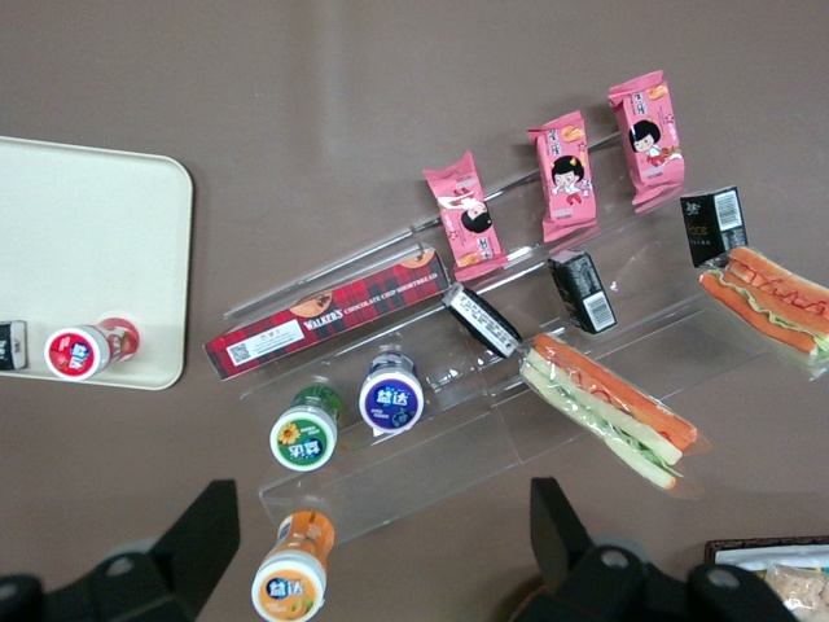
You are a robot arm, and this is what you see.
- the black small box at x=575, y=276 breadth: 38 millimeters
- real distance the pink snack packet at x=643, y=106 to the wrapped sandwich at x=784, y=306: 242 millimeters
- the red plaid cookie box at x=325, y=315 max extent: 238 millimeters
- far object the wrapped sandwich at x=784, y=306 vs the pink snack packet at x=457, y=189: the pink snack packet
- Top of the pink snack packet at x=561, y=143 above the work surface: 67 millimeters
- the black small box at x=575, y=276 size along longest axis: 78 millimeters
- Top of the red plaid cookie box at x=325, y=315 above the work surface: 112 millimeters
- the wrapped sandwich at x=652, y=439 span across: 46 millimeters
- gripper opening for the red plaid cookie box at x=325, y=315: 41 millimeters
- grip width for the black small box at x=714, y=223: 53 millimeters
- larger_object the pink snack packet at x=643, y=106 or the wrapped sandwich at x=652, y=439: the wrapped sandwich
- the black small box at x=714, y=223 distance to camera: 443 millimeters
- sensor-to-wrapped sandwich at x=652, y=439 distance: 360 millimeters
